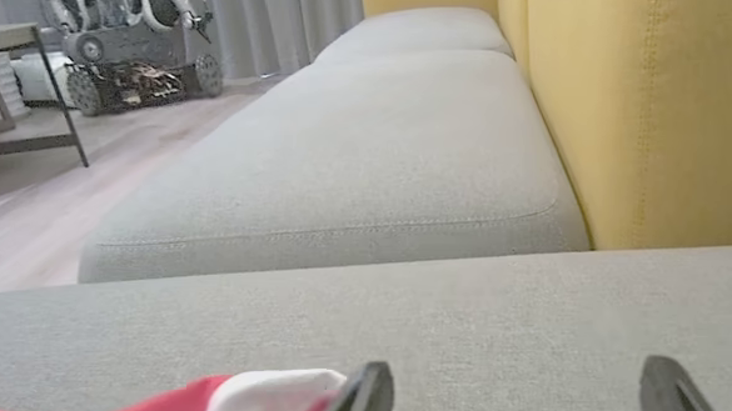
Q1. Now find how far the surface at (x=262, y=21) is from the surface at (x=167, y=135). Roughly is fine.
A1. Roughly 1.4 metres in a straight line.

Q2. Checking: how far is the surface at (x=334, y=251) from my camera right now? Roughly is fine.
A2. Close to 0.7 metres.

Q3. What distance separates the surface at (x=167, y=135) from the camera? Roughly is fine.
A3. Close to 2.8 metres.

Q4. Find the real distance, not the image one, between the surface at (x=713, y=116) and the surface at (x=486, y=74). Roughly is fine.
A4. Approximately 0.8 metres.

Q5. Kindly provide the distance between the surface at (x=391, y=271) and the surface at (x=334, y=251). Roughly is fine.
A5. It's about 0.2 metres.

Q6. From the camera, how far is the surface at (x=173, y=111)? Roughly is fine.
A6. About 3.3 metres.

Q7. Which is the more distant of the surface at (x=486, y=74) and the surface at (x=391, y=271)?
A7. The surface at (x=486, y=74), it's more distant.

